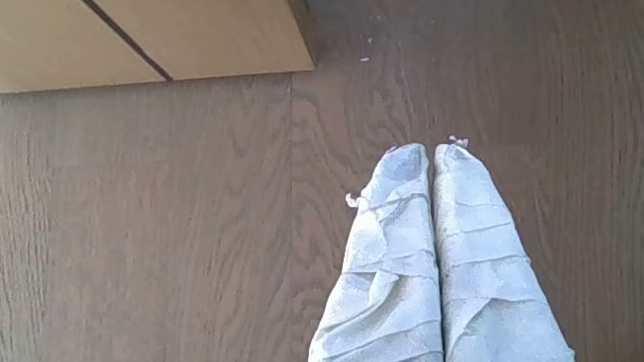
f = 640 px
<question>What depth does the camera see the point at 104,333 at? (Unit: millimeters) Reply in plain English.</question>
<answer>In this image, the depth of the point at 104,333 is roughly 660 millimeters.</answer>
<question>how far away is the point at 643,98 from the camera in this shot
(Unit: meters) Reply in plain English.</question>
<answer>The range from the camera to the point at 643,98 is 0.642 meters.</answer>
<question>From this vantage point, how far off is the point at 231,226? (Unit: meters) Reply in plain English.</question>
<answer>Relative to the camera, the point at 231,226 sits at a depth of 0.666 meters.</answer>
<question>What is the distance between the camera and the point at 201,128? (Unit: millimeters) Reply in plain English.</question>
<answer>From the lens, the point at 201,128 is about 691 millimeters away.</answer>
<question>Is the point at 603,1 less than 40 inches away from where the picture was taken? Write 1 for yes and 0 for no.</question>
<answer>1</answer>
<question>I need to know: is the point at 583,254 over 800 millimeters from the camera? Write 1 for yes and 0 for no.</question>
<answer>0</answer>
